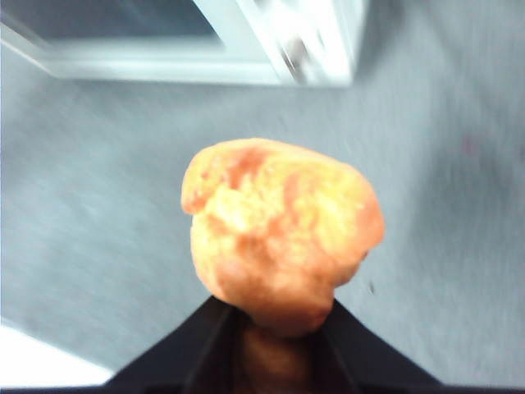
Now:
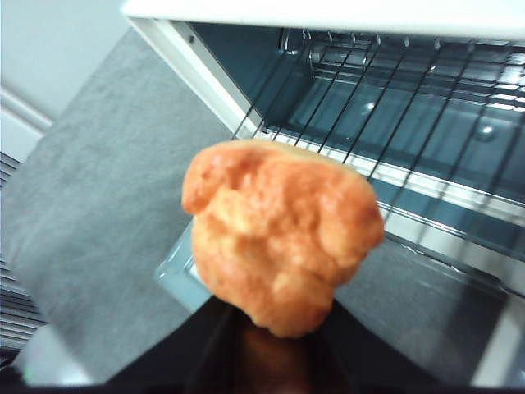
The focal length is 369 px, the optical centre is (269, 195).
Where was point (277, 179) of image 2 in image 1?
moved
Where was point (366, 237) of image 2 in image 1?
moved
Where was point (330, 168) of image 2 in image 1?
moved
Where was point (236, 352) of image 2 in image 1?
on the gripper
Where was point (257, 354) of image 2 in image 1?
moved
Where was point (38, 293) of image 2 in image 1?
out of view
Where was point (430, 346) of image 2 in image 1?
hidden
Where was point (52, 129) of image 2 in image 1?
out of view
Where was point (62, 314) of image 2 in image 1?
out of view
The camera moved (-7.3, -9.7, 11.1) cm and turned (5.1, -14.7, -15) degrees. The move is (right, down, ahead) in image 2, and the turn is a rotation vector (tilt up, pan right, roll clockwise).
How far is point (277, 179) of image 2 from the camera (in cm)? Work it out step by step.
Same point in image 1: it moved, so can't triangulate
Depth by eye ≈ 8.2 cm
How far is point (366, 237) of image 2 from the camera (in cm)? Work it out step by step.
Same point in image 1: it moved, so can't triangulate
Depth by eye ≈ 8.2 cm
